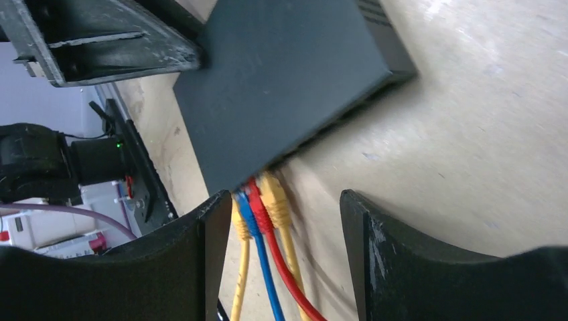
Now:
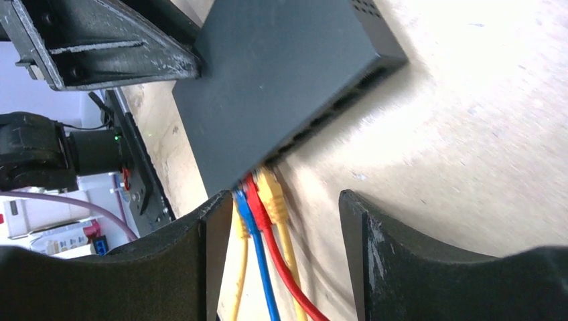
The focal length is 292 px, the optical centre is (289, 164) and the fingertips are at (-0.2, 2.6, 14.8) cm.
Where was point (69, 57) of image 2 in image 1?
[69, 52]
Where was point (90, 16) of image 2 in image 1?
[89, 8]
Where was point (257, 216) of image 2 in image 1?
[259, 219]
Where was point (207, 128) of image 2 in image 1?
[209, 128]
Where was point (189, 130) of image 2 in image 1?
[190, 128]
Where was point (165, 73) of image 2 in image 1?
[167, 65]
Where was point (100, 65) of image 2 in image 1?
[101, 60]
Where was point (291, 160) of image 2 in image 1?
[294, 165]
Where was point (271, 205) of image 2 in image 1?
[273, 209]
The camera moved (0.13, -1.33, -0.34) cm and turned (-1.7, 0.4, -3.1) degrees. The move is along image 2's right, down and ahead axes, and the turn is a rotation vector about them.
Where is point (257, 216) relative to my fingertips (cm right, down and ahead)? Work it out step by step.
Match in image 1: (259, 219)
Lens distortion: small
With the camera's turn undone = (259, 219) rotated by (1.7, -0.4, 3.1) degrees = (254, 208)
Shift in y = 208 - 216 = -8 px, too small to triangulate
Estimated depth: about 18.4 cm
Right of the camera = (x - centre x) * depth / focal length = (257 - 289) * 18.4 / 292 = -2.0 cm
Down from the camera = (y - centre y) * depth / focal length = (216 - 164) * 18.4 / 292 = 3.3 cm
Offset = (right, down, depth) - fingertips = (-2.0, 3.3, 18.4) - (-0.2, 2.6, 14.8) = (-1.8, 0.7, 3.6) cm
If I closed now, would that point be between the fingertips? no
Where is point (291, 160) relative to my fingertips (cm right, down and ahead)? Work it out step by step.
Match in image 1: (294, 165)
Lens distortion: small
With the camera's turn undone = (294, 165) rotated by (1.7, -0.4, 3.1) degrees = (292, 157)
Shift in y = 157 - 160 = -3 px, too small to triangulate
Estimated depth: about 18.1 cm
Right of the camera = (x - centre x) * depth / focal length = (291 - 289) * 18.1 / 292 = 0.1 cm
Down from the camera = (y - centre y) * depth / focal length = (160 - 164) * 18.1 / 292 = -0.2 cm
Offset = (right, down, depth) - fingertips = (0.1, -0.2, 18.1) - (-0.2, 2.6, 14.8) = (0.3, -2.8, 3.3) cm
If I closed now, would that point be between the fingertips? no
